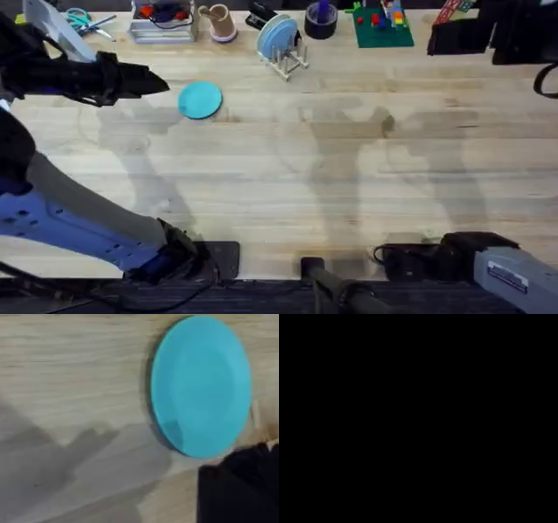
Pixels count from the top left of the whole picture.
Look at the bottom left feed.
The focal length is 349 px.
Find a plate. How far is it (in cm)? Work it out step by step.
Location: (201, 386)
Edge pixels: (198, 315), (198, 458)
Apparent size = 458 - 315 = 143 px
True size ~ 11.5 cm
Distance = focal length * true size / apparent size = 349 * 11.5 / 143 = 28.1 cm
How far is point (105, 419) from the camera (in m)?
0.23
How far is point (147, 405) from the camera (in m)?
0.26
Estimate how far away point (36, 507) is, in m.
0.21
